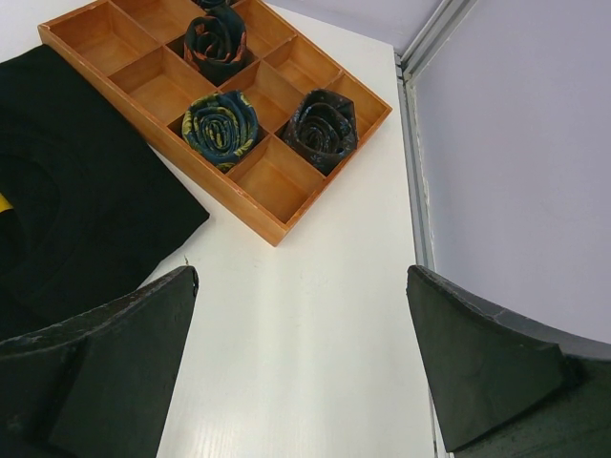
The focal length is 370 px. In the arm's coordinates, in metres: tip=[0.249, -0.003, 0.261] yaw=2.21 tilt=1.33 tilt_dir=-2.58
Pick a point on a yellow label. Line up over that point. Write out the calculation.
Yellow label: at (5, 205)
Spot straight below the gripper: (221, 348)
Offset right in the image ≈ -0.197 m
Offset up in the image ≈ 0.103 m
Image right, in the arm's axes = (cos(yaw), sin(yaw)) = (cos(2.21), sin(2.21)) = (-0.597, 0.803)
Image up, in the arm's axes = (-sin(yaw), cos(yaw)) = (-0.803, -0.597)
Move = offset right × image right + offset up × image up = -0.197 × (-0.597, 0.803) + 0.103 × (-0.803, -0.597) = (0.035, -0.220) m
Target = tip + move = (0.249, -0.003) + (0.035, -0.220) = (0.284, -0.223) m
Length of the move = √(0.035² + (-0.220)²) = 0.223 m
Lined up already (within 0.02 m)? 0.223 ≥ 0.02, so no
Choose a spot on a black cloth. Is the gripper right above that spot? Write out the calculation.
Black cloth: at (102, 210)
Spot straight below the gripper: (221, 348)
Offset right in the image ≈ -0.127 m
Offset up in the image ≈ 0.116 m
Image right, in the arm's axes = (cos(yaw), sin(yaw)) = (cos(2.21), sin(2.21)) = (-0.597, 0.803)
Image up, in the arm's axes = (-sin(yaw), cos(yaw)) = (-0.803, -0.597)
Move = offset right × image right + offset up × image up = -0.127 × (-0.597, 0.803) + 0.116 × (-0.803, -0.597) = (-0.017, -0.171) m
Target = tip + move = (0.249, -0.003) + (-0.017, -0.171) = (0.232, -0.174) m
Length of the move = √((-0.017)² + (-0.171)²) = 0.172 m
Lined up (within 0.02 m)? 0.172 ≥ 0.02, so no
